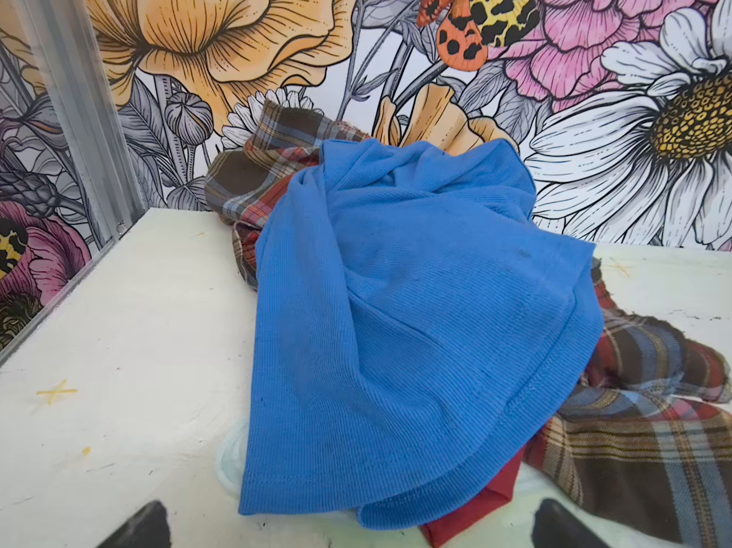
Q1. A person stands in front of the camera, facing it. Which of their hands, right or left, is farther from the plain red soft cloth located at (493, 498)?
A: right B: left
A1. A: right

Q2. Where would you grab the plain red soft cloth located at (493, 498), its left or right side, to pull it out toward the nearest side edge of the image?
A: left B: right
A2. B: right

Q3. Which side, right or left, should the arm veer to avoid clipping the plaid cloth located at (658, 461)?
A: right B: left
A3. B: left

